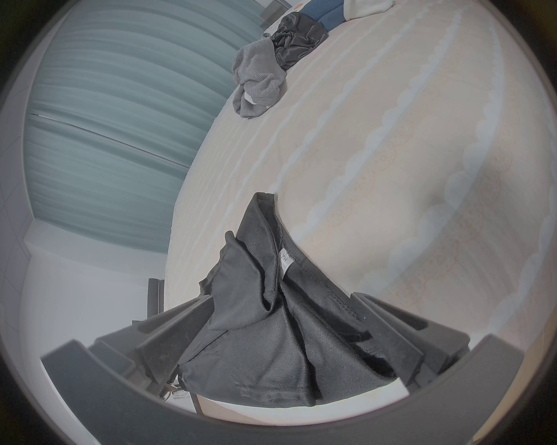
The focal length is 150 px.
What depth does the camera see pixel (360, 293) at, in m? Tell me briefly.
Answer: That's 0.082 m.
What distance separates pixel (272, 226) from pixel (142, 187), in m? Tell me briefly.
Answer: My estimate is 1.894 m.
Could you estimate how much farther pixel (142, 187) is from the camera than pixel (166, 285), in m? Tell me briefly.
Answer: About 0.511 m.
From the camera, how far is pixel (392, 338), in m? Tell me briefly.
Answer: Looks like 0.047 m.
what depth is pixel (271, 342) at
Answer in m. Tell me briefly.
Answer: Looks like 0.119 m.
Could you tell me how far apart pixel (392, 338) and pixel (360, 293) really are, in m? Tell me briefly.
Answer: Somewhere around 0.036 m.
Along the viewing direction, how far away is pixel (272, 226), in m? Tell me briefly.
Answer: 0.162 m, roughly.
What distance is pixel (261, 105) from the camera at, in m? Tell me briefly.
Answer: Roughly 0.269 m.
